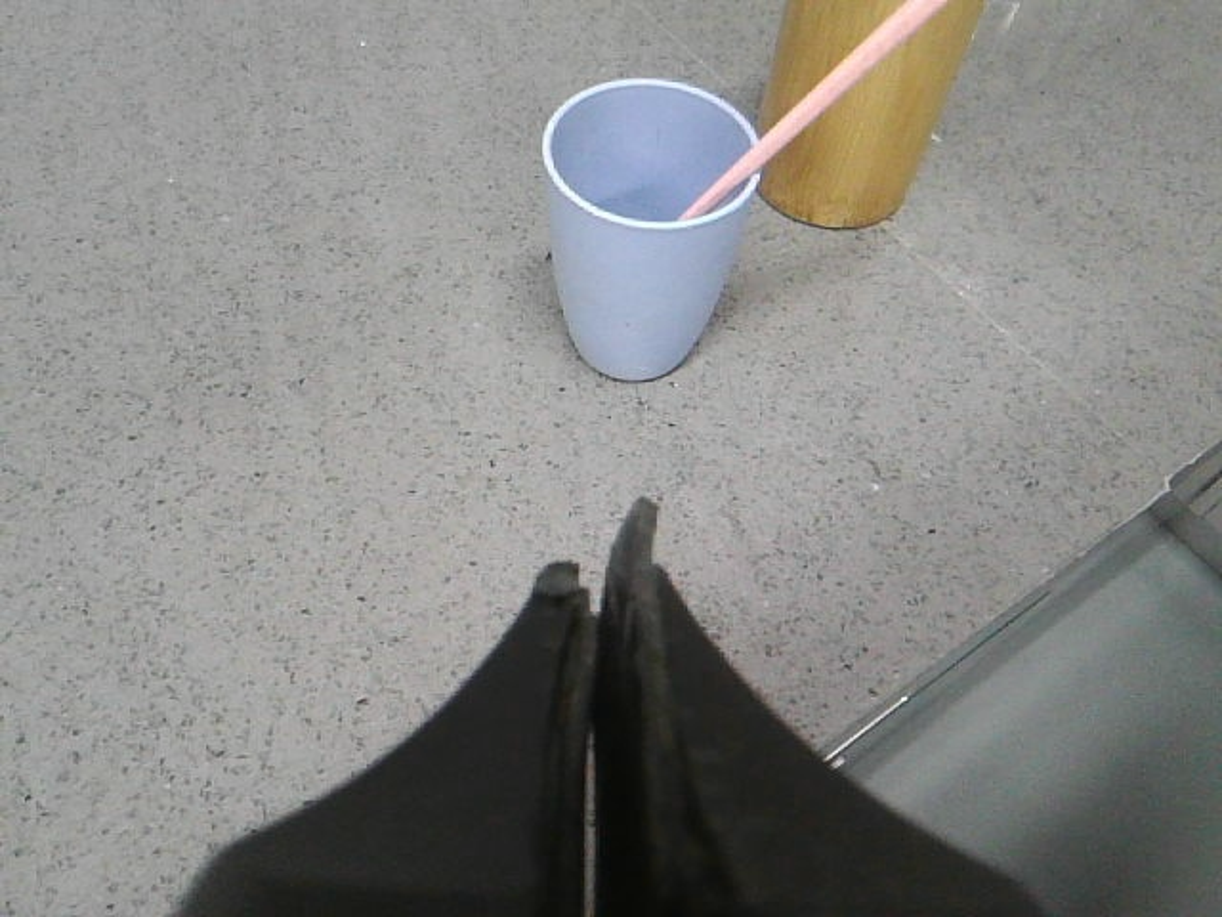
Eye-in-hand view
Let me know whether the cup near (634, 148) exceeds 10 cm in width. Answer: No
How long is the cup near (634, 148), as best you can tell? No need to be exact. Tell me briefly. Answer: 12 cm.
